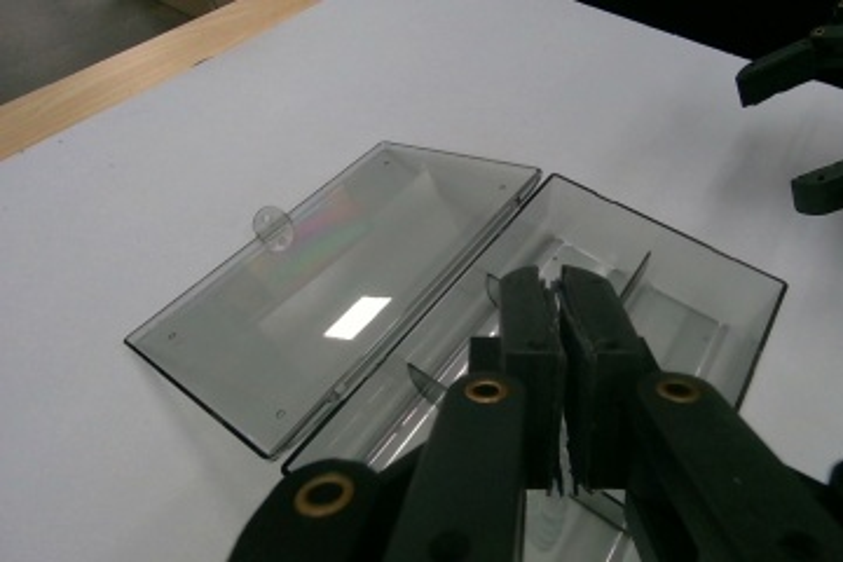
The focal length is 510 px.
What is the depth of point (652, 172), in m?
0.330
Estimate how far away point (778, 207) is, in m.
0.315
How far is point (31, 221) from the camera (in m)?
0.280
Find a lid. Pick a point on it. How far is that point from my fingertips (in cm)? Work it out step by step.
Where the fingertips would meet: at (540, 314), depth: about 11.4 cm
Lid: at (279, 331), depth: about 24.8 cm
Ahead = object depth - fingertip depth = 24.8 - 11.4 = 13.4 cm
Right of the fingertips: about -11.6 cm
Down from the fingertips: about 1.7 cm
Straight-line distance = sqrt(ahead^2 + right^2 + down^2) = sqrt(13.4^2 + (-11.6)^2 + 1.7^2) = 17.8 cm
